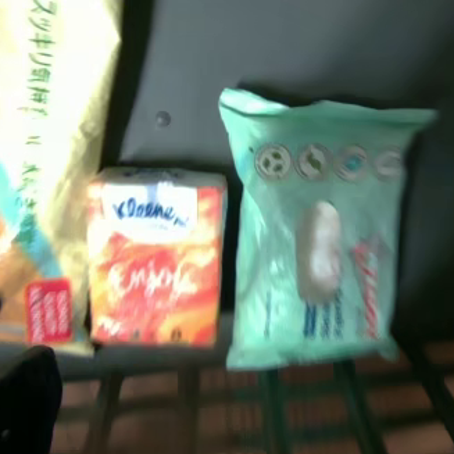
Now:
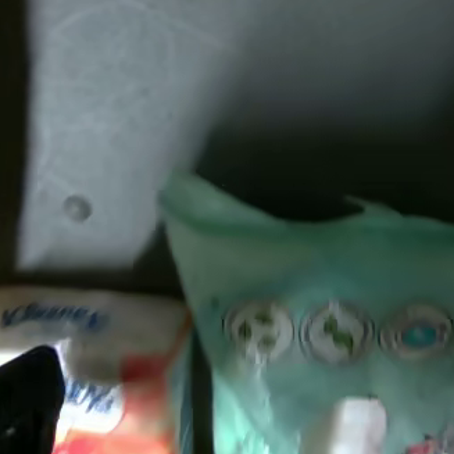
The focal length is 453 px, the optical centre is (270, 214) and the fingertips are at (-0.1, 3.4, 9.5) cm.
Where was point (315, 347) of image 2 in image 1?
[302, 169]
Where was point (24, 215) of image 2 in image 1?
[130, 125]
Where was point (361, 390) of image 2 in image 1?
[320, 196]
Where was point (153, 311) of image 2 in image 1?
[206, 175]
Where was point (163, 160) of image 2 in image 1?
[212, 92]
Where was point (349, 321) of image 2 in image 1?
[319, 153]
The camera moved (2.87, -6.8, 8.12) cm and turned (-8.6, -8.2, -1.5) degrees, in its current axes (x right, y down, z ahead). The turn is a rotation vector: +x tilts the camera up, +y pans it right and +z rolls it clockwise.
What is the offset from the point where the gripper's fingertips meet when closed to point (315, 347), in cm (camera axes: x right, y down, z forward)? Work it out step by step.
Same point in image 1: (302, 169)
Lens distortion: small
Without the rotation = (302, 169) rotated by (8.6, 8.2, 1.5) degrees = (372, 99)
Parallax in y = 99 - 347 = -248 px
Pixels from centre = 99 - 214 = -115 px
Depth = (focal length · move down - pixels from centre · move ahead) / parallax = (453 · (-6.8) - (-115) · 8.12) / (-248) = (-3080.4 - (-933.8)) / (-248) = -2146.6 / (-248) = 8.7 cm
Right of the camera = (x - centre x) · depth / focal length = (315 - 270) · 8.7 / 453 = 0.9 cm
Down from the camera = (y - centre y) · depth / focal length = (347 - 214) · 8.7 / 453 = 2.6 cm
Offset = (right, down, depth) - fingertips = (0.9, 2.6, 8.7) - (-0.1, 3.4, 9.5) = (1.0, -0.8, -0.8) cm
Between the fingers? maybe
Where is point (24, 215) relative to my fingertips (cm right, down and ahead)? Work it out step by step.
Same point in image 1: (130, 125)
Lens distortion: small
Without the rotation = (130, 125) rotated by (8.6, 8.2, 1.5) degrees = (198, 53)
Parallax in x = 198 - 24 = 174 px
Pixels from centre = 198 - 270 = -72 px
Depth = (focal length · move right - pixels from centre · move ahead) / parallax = (453 · 2.87 - (-72) · 8.12) / 174 = (1300.11 - (-584.64)) / 174 = 1884.75 / 174 = 10.8 cm
Right of the camera = (x - centre x) · depth / focal length = (24 - 270) · 10.8 / 453 = -5.9 cm
Down from the camera = (y - centre y) · depth / focal length = (215 - 214) · 10.8 / 453 = 0.0 cm
Offset = (right, down, depth) - fingertips = (-5.9, 0.0, 10.8) - (-0.1, 3.4, 9.5) = (-5.8, -3.4, 1.3) cm
Between the fingers? no
